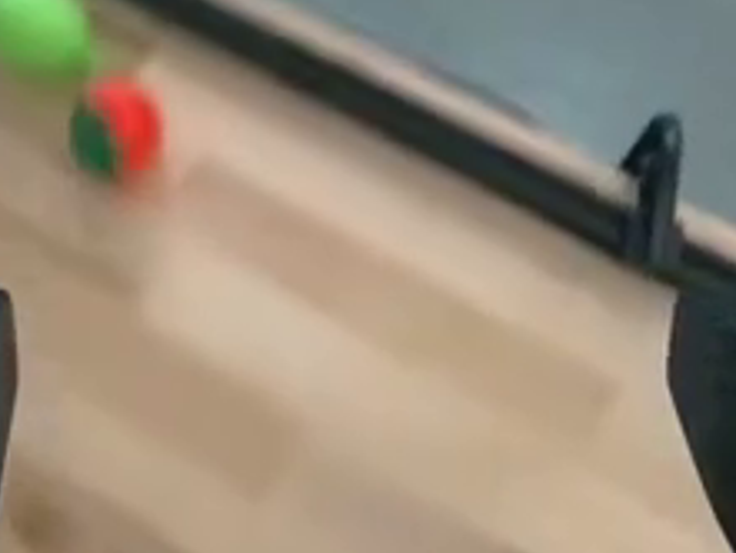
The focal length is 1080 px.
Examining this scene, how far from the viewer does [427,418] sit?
0.497 meters

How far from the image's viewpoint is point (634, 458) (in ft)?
1.633

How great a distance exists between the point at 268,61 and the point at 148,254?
4.57 inches

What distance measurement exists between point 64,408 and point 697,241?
0.979 ft

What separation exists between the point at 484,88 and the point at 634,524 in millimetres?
1104

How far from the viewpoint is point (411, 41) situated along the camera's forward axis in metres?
1.548

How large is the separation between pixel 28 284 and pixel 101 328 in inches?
1.64

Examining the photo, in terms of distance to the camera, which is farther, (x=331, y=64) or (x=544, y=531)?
(x=331, y=64)

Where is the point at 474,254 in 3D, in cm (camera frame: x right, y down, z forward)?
(4.9, -1.2, 52.5)

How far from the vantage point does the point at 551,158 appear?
0.533 meters

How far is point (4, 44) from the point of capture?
513mm

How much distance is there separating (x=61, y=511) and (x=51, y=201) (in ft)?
0.481

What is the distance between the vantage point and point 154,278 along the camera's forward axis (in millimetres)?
510

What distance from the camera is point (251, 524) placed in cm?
47.6

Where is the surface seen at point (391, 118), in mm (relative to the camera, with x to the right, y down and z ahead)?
(10, -79, 535)

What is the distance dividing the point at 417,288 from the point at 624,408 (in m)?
0.105

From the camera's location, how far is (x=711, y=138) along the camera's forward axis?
5.005 feet

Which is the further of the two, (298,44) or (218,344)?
(298,44)

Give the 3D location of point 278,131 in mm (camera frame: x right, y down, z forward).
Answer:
(-46, -73, 541)

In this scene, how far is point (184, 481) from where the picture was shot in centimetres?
47.9
